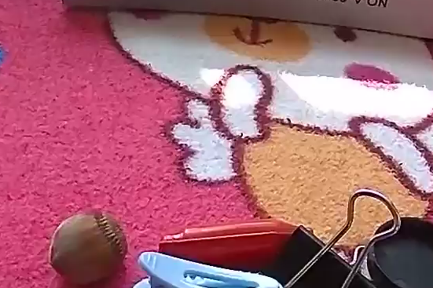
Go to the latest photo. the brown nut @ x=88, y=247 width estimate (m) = 0.022
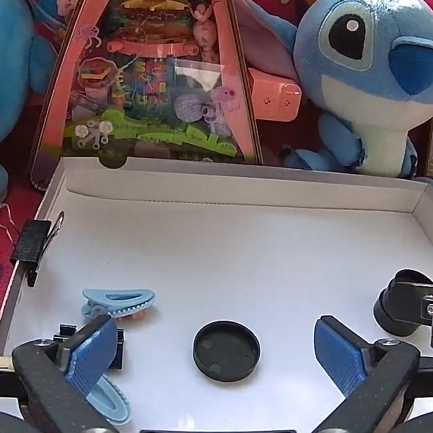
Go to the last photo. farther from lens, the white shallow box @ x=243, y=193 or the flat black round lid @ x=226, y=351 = white shallow box
